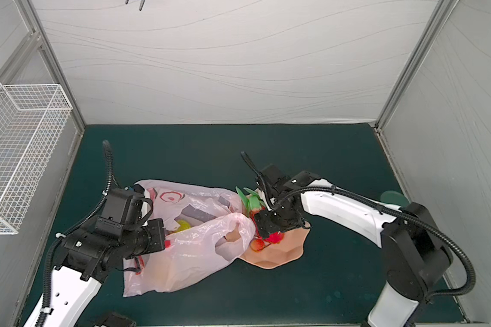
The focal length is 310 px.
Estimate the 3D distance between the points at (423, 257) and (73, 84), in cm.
112.8
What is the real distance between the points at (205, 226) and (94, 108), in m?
0.767
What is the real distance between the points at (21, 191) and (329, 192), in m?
0.599
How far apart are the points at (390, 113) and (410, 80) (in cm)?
15.4
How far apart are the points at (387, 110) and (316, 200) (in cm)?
79.9
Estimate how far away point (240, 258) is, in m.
0.840
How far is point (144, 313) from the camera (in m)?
0.803
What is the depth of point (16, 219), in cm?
59.5
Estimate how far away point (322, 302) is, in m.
0.822
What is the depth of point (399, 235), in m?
0.473
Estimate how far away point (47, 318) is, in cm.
42.6
